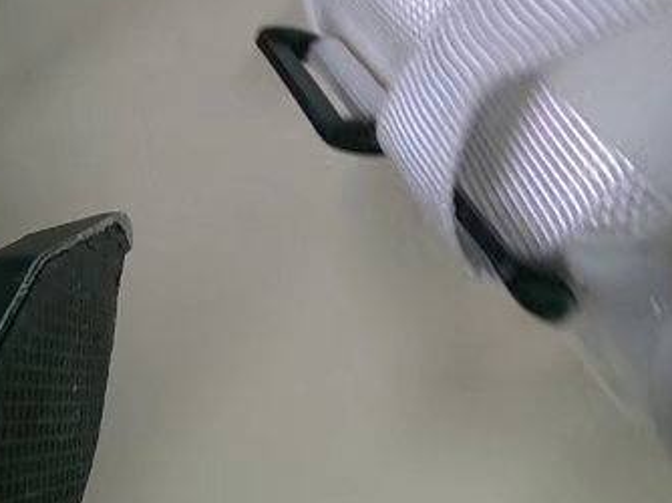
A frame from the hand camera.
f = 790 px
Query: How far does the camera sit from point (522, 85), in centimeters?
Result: 7.7 cm, roughly.
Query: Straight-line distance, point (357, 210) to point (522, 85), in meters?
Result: About 0.081 m.
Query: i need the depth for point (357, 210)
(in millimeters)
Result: The depth is 156 mm.
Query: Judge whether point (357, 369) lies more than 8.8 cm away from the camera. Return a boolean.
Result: True
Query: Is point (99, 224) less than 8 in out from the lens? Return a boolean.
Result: True
